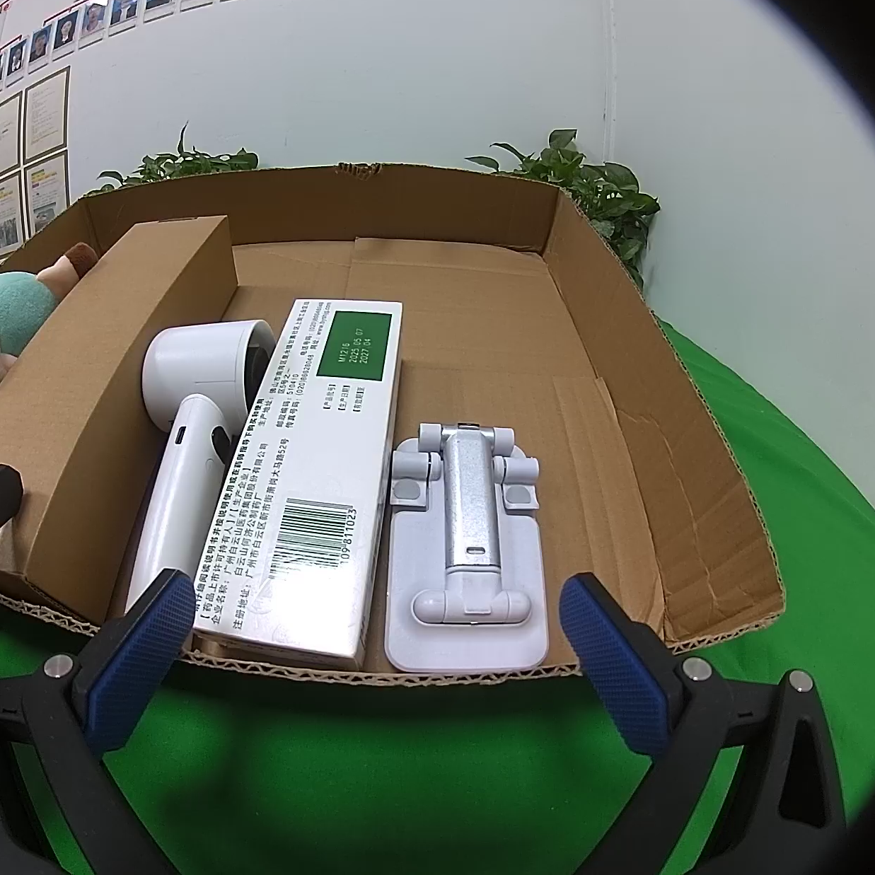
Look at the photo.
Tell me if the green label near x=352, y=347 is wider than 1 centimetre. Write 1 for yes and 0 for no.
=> 1
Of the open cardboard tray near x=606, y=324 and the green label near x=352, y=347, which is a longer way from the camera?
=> the open cardboard tray
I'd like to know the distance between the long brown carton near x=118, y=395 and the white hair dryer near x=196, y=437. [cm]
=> around 4.2 centimetres
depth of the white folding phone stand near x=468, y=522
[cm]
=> around 16.6 centimetres
